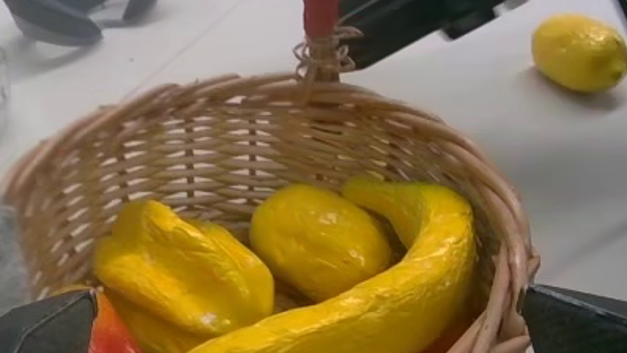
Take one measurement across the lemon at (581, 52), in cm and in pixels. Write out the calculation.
Actual size: about 5.4 cm
Edge pixels: (581, 16), (581, 92)
Size in pixels = 92 - 16 = 76 px
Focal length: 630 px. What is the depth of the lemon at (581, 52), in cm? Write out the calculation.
Distance = focal length * actual size / size in pixels = 630 * 5.4 / 76 = 44.8 cm
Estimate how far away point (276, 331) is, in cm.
19.1
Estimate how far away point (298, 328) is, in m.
0.19
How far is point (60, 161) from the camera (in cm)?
25.9
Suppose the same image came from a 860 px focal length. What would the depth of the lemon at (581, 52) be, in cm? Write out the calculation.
Distance = focal length * actual size / size in pixels = 860 * 5.4 / 76 = 61.1 cm
